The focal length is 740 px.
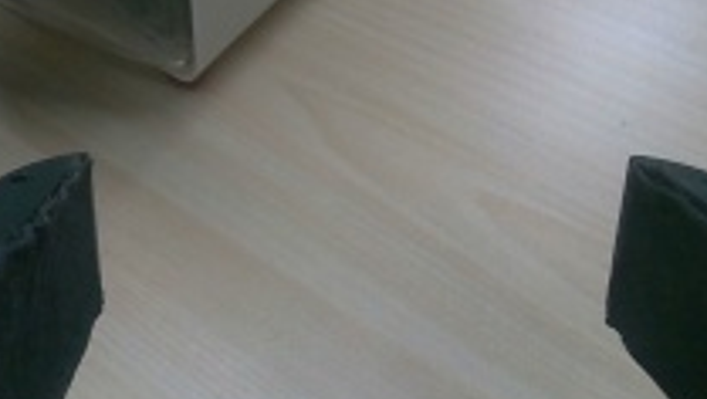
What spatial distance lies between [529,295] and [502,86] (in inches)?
3.59

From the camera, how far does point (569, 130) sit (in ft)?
0.900

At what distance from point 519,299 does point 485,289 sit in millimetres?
10

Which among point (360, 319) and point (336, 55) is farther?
point (336, 55)

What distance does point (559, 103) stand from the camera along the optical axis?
28.3 cm

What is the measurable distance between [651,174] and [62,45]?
243 mm

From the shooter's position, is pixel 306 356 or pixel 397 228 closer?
pixel 306 356

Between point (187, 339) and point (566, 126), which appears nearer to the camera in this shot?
point (187, 339)

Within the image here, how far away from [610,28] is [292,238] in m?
0.173

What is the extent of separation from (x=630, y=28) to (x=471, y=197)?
124mm

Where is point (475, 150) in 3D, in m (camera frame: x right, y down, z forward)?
(0.042, -0.018, 0.263)

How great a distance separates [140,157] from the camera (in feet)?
0.807

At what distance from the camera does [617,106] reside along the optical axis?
284 millimetres

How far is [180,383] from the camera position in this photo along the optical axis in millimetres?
200

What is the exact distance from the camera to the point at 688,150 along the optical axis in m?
0.274

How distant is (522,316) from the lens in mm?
225

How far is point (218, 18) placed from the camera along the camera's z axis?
0.785ft

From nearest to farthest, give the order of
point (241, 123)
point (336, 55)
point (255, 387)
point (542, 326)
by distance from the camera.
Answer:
point (255, 387)
point (542, 326)
point (241, 123)
point (336, 55)

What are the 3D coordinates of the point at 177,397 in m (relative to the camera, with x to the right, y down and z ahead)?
(-0.047, 0.053, 0.197)

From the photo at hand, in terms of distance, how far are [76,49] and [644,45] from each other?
0.229 metres

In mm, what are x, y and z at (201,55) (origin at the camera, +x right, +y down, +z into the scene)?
(-52, -49, 242)

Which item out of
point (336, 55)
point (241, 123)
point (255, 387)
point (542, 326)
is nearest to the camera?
point (255, 387)

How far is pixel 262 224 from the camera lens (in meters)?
0.234
